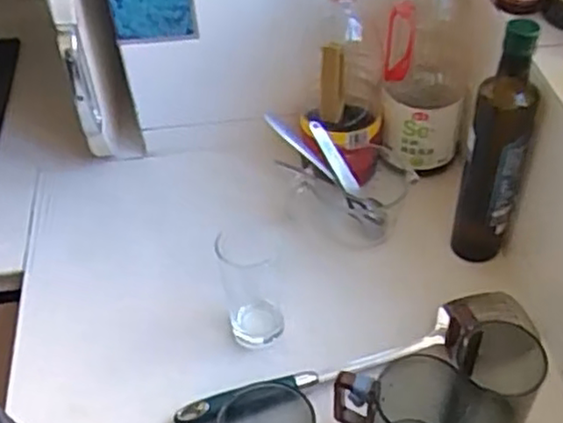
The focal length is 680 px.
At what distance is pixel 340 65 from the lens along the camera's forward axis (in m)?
0.77

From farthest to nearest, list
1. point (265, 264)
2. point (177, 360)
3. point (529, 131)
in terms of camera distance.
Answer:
point (265, 264), point (177, 360), point (529, 131)

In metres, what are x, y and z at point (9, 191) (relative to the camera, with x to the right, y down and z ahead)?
(-0.324, -0.021, 0.869)

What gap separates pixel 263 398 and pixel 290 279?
189 millimetres

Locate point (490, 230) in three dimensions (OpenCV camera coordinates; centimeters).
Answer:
(22.8, 2.0, 72.6)

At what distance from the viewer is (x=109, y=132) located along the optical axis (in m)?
0.85

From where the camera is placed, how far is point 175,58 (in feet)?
2.66

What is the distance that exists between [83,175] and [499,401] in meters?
0.59

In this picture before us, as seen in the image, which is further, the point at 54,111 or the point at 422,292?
the point at 54,111

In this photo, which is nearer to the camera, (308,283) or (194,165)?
(308,283)

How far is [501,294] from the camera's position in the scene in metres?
0.72

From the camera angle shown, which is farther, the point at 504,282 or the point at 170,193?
the point at 170,193

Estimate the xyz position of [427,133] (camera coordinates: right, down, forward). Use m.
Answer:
(0.175, -0.093, 0.816)

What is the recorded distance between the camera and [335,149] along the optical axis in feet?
2.65

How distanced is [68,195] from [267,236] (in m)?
0.27

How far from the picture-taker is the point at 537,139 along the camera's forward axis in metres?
0.66

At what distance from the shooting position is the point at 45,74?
1181 mm

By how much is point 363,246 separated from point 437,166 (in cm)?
14.9

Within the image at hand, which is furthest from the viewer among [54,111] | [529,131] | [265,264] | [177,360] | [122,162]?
[54,111]

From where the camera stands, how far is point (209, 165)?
0.87 meters

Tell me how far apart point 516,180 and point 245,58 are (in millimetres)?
340

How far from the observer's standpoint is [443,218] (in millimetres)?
767

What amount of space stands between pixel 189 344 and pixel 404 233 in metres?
0.27
